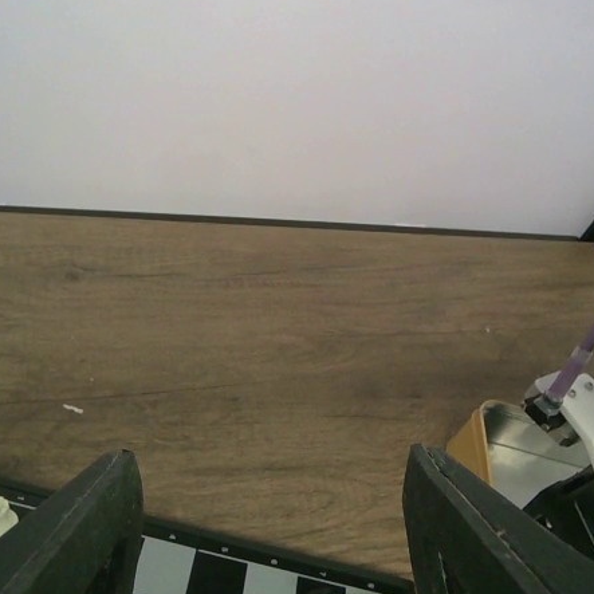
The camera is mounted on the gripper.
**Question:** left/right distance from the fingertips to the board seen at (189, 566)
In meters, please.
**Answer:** left: 0.049 m

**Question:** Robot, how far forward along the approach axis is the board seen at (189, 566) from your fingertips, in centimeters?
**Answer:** 14.1 cm

